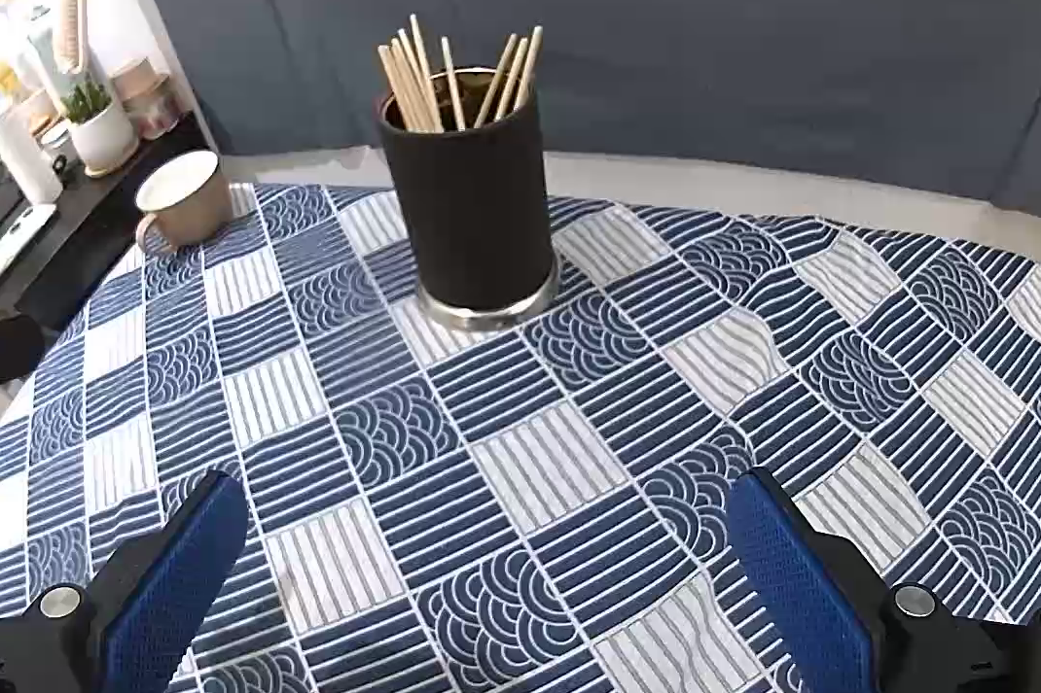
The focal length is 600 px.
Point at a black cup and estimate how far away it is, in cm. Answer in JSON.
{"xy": [472, 190], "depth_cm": 36.7}
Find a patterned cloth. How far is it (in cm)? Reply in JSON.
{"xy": [483, 659], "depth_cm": 28.2}
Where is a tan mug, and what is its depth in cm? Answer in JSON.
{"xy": [186, 198], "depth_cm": 53.6}
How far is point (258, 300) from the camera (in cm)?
50.8
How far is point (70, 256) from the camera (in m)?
0.546
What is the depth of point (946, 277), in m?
0.383
